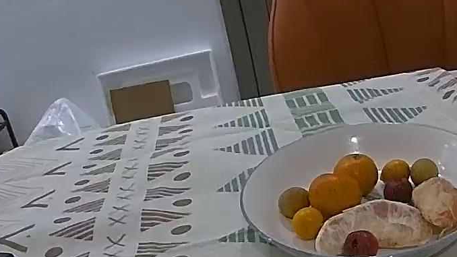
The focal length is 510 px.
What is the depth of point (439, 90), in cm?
56.1
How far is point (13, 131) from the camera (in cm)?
213.6
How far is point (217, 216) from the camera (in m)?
0.45
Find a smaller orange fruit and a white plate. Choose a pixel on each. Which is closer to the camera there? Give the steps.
Smaller orange fruit: pixel (354, 165), depth ≈ 40.8 cm
White plate: pixel (298, 162), depth ≈ 45.2 cm
Compare the depths: 40.8 < 45.2
Answer: smaller orange fruit
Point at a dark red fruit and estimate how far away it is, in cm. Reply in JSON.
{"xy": [358, 241], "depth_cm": 32.9}
